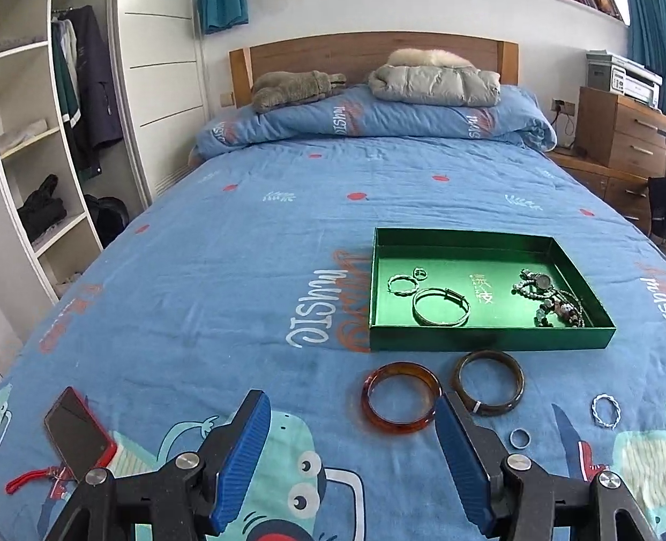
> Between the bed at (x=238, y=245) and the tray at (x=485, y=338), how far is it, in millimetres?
436 mm
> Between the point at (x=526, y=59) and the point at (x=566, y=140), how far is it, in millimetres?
544 mm
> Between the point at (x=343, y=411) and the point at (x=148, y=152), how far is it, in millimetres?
1497 mm
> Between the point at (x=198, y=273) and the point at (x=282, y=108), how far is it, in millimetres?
1024 mm
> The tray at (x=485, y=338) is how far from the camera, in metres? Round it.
0.31 m
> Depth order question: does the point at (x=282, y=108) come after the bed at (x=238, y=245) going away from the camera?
yes
